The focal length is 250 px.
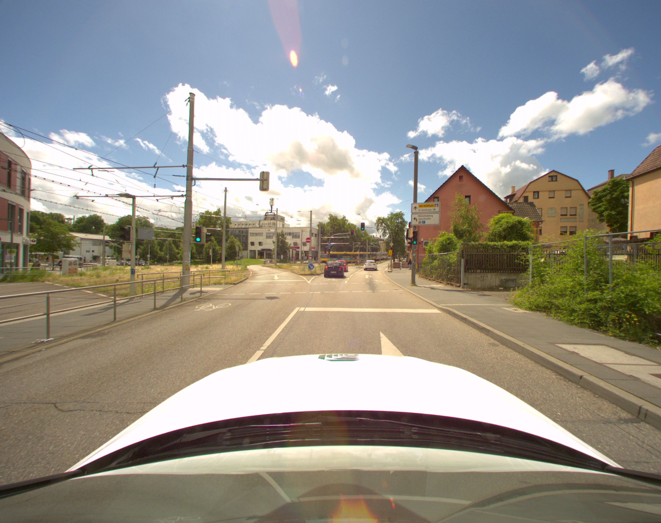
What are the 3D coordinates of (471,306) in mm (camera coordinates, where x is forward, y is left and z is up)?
(7694, -4255, -1422)

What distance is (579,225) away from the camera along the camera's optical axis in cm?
4066

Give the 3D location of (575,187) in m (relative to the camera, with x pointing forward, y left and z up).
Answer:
(40.74, -39.52, 11.76)

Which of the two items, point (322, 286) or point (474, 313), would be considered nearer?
point (474, 313)

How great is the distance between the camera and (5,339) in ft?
16.3

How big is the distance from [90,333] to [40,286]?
13445mm

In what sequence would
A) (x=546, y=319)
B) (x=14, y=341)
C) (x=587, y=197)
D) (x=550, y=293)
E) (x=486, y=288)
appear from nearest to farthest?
1. (x=14, y=341)
2. (x=546, y=319)
3. (x=550, y=293)
4. (x=486, y=288)
5. (x=587, y=197)

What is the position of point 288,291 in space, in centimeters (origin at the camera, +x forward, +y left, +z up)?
(1212, 230, -151)

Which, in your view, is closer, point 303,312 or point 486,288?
point 303,312

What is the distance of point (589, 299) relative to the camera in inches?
215

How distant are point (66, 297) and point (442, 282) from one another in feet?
61.9

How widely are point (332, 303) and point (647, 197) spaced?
1630 inches

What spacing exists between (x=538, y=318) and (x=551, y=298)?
1.12m

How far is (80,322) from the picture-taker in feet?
20.3

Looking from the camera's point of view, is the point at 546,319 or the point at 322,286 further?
the point at 322,286

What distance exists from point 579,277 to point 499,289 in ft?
25.2

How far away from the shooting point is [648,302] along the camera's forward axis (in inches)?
171

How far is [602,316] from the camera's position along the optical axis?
4.91 meters

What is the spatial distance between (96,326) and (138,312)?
4.85 feet

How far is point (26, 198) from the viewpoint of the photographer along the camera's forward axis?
88.3 feet

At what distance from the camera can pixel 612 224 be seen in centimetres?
3501

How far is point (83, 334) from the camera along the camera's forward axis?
201 inches

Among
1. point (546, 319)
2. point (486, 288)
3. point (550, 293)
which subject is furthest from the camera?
point (486, 288)
